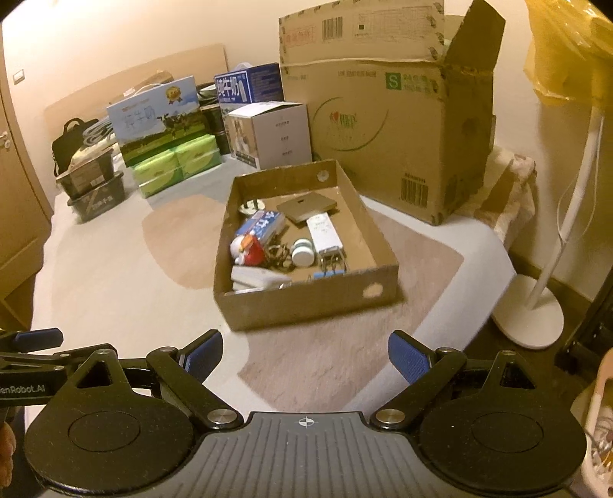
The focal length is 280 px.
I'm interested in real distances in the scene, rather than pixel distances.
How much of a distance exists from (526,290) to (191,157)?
47.47 inches

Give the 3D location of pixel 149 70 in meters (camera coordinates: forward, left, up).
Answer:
(1.313, 0.985, 1.242)

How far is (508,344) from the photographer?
0.733 meters

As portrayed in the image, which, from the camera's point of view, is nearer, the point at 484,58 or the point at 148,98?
the point at 484,58

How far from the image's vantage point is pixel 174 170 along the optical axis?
72.2cm

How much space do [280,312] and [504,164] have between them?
73.9 cm

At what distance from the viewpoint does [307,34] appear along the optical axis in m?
0.425

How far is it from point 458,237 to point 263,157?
0.394 meters

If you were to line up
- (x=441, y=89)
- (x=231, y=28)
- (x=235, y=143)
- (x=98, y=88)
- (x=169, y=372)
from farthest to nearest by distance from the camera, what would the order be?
(x=231, y=28)
(x=98, y=88)
(x=235, y=143)
(x=441, y=89)
(x=169, y=372)

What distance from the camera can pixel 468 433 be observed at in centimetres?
4.6

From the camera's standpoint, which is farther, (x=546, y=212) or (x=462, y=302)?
(x=546, y=212)

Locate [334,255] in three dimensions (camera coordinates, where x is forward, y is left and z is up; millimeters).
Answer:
(415, -44, 14)

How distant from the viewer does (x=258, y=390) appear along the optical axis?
27.6cm

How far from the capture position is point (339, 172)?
54.1 centimetres

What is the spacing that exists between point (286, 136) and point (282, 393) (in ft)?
1.582

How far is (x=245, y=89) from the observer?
582mm

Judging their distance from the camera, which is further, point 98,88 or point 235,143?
point 98,88

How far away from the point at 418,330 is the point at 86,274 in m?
0.615

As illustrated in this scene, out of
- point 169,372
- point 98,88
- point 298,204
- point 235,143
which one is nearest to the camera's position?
point 169,372

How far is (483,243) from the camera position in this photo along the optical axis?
0.407 m

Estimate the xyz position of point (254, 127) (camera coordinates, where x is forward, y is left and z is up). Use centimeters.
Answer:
(49.9, 9.5, 26.3)

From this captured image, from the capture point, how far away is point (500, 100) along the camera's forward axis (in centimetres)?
64.4

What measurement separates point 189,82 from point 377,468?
0.906m
